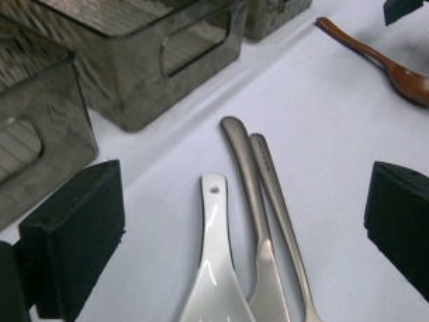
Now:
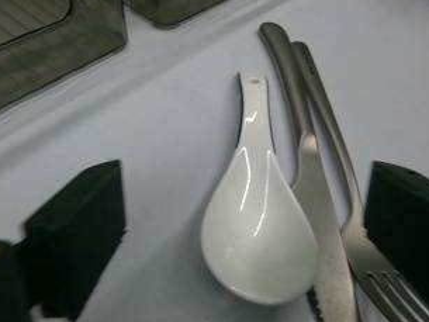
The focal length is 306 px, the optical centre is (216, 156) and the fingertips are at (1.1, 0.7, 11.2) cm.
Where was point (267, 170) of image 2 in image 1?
[228, 286]
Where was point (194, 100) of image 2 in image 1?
[162, 210]
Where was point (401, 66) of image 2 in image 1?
[348, 147]
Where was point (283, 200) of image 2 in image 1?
[242, 318]
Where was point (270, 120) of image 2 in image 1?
[229, 231]
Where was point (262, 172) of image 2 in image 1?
[222, 289]
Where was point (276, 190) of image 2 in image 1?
[235, 308]
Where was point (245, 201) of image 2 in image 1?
out of view
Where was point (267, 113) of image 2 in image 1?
[226, 223]
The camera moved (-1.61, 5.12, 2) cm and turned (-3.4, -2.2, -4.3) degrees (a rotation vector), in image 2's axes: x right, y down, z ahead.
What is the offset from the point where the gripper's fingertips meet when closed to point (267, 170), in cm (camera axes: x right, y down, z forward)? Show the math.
Same point in image 1: (228, 286)
Lens distortion: small
Without the rotation = (228, 286) rotated by (3.4, 2.2, 4.3) degrees = (230, 266)
Disparity in y = 266 - 170 = 96 px
Pixels from centre = 266 - 156 = 110 px
Depth = (focal length * move down - pixels from centre * move ahead) / disparity = (306 * 5.12 - 110 * 2) / 96 = (1566.72 - 220) / 96 = 1346.72 / 96 = 14.0 cm
Right of the camera = (x - centre x) * depth / focal length = (267 - 216) * 14.0 / 306 = 2.3 cm
Down from the camera = (y - centre y) * depth / focal length = (170 - 156) * 14.0 / 306 = 0.6 cm
From the fingertips = (right, down, depth) - fingertips = (2.3, 0.6, 14.0) - (1.1, 0.7, 11.2) = (1.2, -0.1, 2.8) cm
Between the fingers? no
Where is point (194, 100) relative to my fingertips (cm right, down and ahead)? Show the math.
Same point in image 1: (162, 210)
Lens distortion: small
Without the rotation = (162, 210) rotated by (3.4, 2.2, 4.3) degrees = (171, 188)
Disparity in y = 188 - 100 = 88 px
Pixels from centre = 188 - 156 = 32 px
Depth = (focal length * move down - pixels from centre * move ahead) / disparity = (306 * 5.12 - 32 * 2) / 88 = (1566.72 - 64) / 88 = 1502.72 / 88 = 17.1 cm
Right of the camera = (x - centre x) * depth / focal length = (194 - 216) * 17.1 / 306 = -1.2 cm
Down from the camera = (y - centre y) * depth / focal length = (100 - 156) * 17.1 / 306 = -3.1 cm
From the fingertips = (right, down, depth) - fingertips = (-1.2, -3.1, 17.1) - (1.1, 0.7, 11.2) = (-2.3, -3.8, 5.9) cm
Between the fingers? no
